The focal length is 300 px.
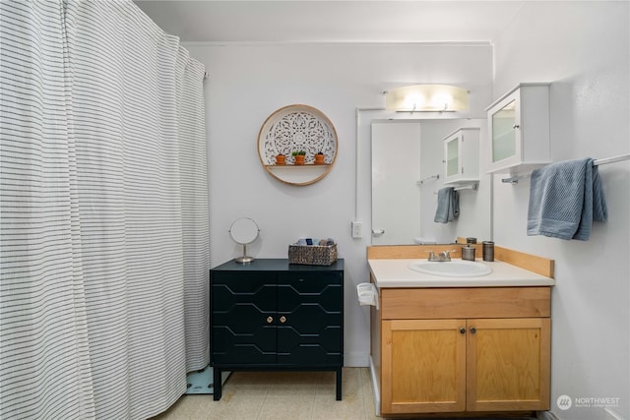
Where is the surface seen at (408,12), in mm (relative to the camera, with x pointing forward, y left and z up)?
(1960, -607, 1292)

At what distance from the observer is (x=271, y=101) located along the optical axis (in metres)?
2.36

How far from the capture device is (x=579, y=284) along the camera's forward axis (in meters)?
1.45

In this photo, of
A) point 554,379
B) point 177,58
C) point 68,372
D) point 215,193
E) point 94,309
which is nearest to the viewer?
point 68,372

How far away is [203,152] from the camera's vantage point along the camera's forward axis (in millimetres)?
2270

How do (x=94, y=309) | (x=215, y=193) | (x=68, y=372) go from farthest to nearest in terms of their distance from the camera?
(x=215, y=193), (x=94, y=309), (x=68, y=372)

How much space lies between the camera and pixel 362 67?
7.68 ft

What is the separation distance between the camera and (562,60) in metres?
1.56

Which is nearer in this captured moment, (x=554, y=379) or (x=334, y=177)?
(x=554, y=379)

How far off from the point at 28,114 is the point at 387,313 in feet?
5.81

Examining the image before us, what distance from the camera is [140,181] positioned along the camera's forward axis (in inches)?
65.2

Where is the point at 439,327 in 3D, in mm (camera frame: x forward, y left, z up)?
(1642, -681, -641)

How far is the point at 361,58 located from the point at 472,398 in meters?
2.38

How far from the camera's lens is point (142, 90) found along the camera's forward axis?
1688mm

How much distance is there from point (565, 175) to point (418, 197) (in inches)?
38.0

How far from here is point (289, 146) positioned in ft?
7.70

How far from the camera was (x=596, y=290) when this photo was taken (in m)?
1.36

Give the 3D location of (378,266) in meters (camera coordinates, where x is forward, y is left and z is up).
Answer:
(2.05, -0.43, -0.38)

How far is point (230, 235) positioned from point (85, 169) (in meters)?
1.10

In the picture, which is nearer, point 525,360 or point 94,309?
point 94,309

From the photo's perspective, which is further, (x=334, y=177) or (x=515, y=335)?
(x=334, y=177)

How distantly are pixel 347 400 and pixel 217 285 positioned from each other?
113 centimetres

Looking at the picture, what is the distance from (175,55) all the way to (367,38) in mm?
1377
